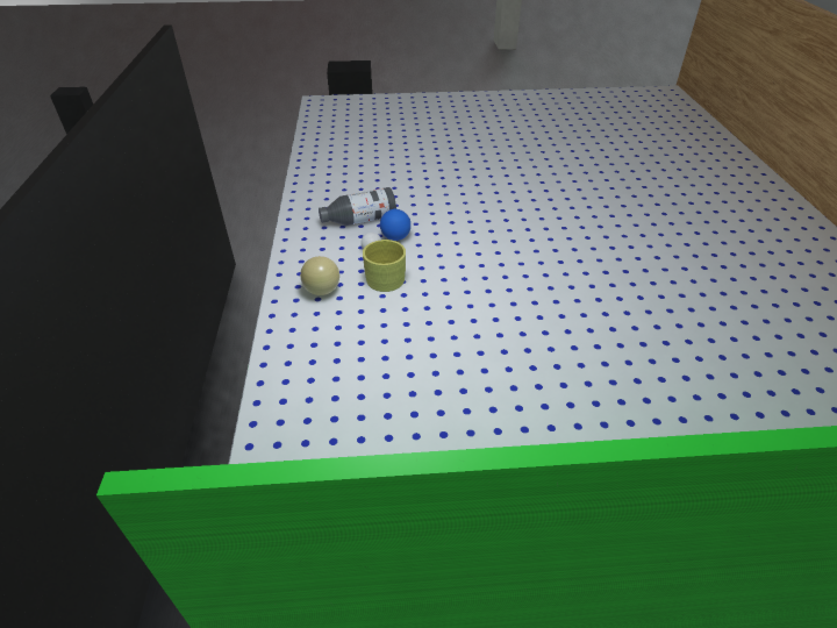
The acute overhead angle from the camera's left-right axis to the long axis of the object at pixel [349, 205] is 21 degrees.
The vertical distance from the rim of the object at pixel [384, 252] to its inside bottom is 57 mm.
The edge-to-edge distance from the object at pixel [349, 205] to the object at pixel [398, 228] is 25 mm.
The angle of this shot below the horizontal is 42 degrees.
